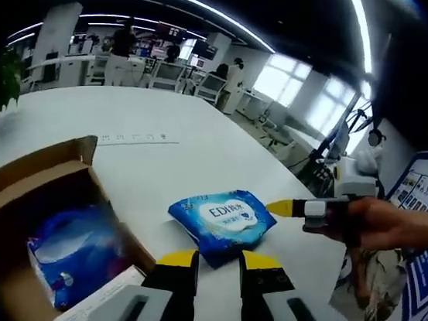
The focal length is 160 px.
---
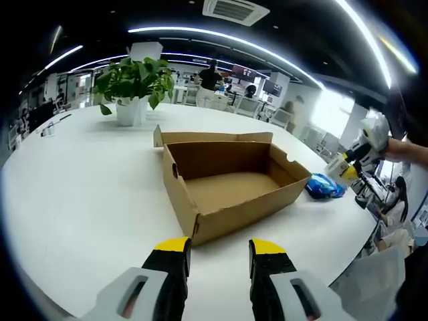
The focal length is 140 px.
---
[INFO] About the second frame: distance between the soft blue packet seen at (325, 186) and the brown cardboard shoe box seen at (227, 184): 31.9 centimeters.
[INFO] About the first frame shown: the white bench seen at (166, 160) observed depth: 37.4 centimeters.
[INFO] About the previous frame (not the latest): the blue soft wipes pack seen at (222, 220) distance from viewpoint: 22.7 centimeters.
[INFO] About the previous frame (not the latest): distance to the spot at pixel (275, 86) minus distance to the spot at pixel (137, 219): 376.0 centimeters.
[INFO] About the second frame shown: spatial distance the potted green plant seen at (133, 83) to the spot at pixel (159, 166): 32.2 centimeters.
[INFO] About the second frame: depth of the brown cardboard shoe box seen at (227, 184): 32.3 centimeters.
